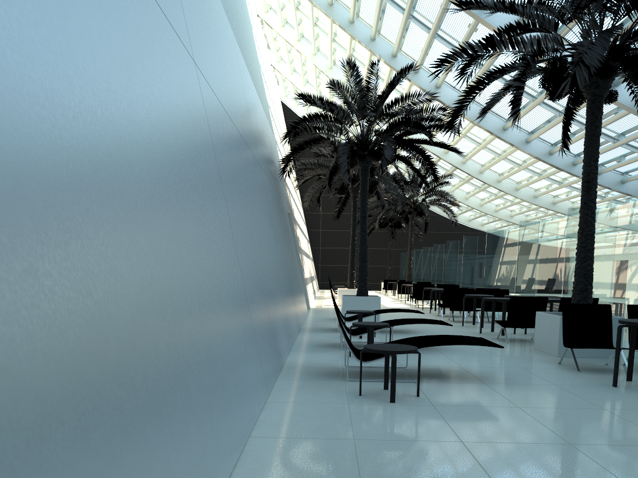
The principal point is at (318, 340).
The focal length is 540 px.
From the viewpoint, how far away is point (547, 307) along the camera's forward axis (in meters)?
13.2

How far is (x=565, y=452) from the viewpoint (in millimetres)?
3933

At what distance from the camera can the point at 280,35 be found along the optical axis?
25.3 m

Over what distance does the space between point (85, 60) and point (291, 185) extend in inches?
942

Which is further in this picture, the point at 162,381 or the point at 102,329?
the point at 162,381

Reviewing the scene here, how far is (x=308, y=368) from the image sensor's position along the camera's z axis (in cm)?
718

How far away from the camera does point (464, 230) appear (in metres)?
38.6

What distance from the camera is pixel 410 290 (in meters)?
24.2

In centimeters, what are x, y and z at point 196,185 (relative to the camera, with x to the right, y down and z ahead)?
(-92, -116, 408)

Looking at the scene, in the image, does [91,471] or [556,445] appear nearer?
[91,471]

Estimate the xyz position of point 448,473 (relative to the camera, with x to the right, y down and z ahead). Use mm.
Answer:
(831, 854, 3475)

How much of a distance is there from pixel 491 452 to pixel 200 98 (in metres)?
4.02

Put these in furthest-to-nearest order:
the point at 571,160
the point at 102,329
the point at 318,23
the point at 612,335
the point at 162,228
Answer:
the point at 318,23, the point at 571,160, the point at 612,335, the point at 162,228, the point at 102,329

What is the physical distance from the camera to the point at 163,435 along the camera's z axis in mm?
2353

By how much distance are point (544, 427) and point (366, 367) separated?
2.99m

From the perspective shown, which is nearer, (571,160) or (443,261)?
(571,160)

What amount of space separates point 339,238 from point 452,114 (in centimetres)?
2939

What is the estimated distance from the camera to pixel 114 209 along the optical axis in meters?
2.31

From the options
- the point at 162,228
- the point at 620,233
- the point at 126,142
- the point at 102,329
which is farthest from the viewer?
the point at 620,233

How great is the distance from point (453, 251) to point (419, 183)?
571 cm

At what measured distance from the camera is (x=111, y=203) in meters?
2.29

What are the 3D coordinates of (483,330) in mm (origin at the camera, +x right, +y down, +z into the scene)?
(3753, -209, 12372)

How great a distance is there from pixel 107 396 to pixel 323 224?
37.8 meters
